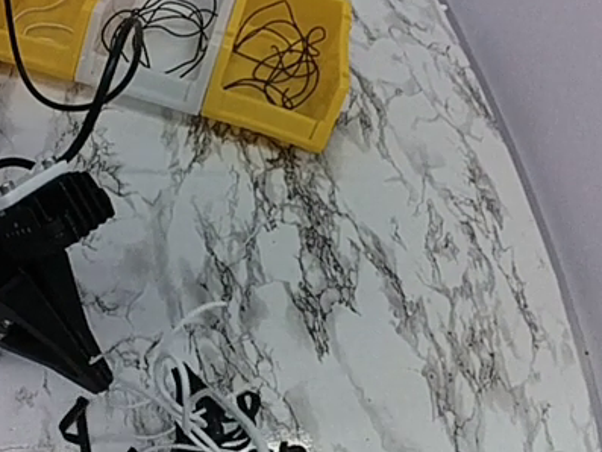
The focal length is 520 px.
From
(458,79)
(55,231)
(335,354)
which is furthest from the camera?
(458,79)

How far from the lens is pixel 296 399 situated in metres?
0.403

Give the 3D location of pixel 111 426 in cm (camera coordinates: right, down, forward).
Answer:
(-13.5, 14.7, 34.3)

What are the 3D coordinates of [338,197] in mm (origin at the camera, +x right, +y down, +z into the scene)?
(37, -27, 506)

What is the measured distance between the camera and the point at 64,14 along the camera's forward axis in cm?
48.5

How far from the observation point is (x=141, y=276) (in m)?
0.403

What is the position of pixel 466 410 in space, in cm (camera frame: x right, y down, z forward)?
(15.5, 17.2, 45.3)

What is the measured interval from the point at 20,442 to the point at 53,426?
0.092 ft

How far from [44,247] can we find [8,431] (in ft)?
0.703

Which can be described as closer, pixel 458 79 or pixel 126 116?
pixel 126 116

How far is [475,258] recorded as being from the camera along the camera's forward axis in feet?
1.759

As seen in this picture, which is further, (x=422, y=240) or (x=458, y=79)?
(x=458, y=79)

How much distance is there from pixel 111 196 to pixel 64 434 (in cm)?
19.9

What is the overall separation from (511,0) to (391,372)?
526 mm

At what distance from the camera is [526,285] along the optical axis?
548 millimetres

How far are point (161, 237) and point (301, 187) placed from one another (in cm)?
14.4

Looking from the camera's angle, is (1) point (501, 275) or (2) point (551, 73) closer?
(1) point (501, 275)

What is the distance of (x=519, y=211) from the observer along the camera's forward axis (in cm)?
59.4

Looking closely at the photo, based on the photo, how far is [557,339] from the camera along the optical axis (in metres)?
0.531

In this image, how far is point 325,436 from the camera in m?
0.397

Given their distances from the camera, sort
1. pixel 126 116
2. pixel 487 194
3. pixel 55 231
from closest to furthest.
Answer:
pixel 55 231 < pixel 126 116 < pixel 487 194

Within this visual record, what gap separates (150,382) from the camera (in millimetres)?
368

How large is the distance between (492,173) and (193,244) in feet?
1.232
